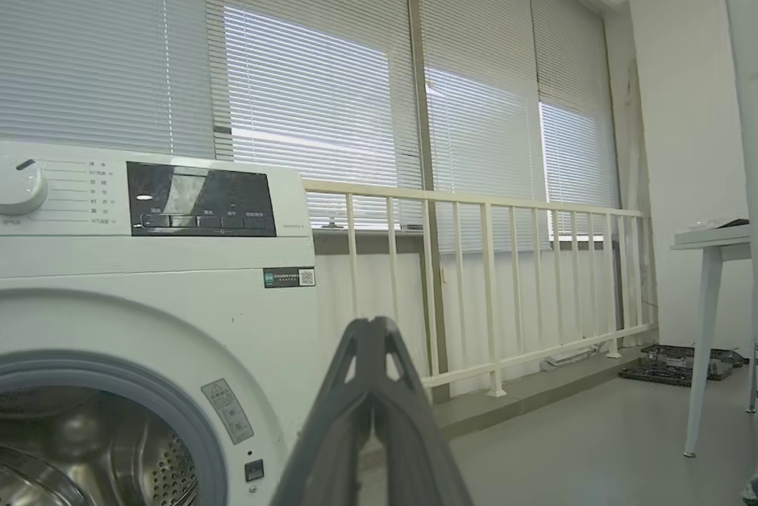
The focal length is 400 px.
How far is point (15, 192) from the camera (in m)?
0.34
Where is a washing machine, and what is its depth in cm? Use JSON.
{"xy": [97, 362], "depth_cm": 38.0}
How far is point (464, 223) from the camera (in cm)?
172.7
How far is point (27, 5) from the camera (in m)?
1.05
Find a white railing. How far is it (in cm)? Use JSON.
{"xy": [631, 223], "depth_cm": 241.6}
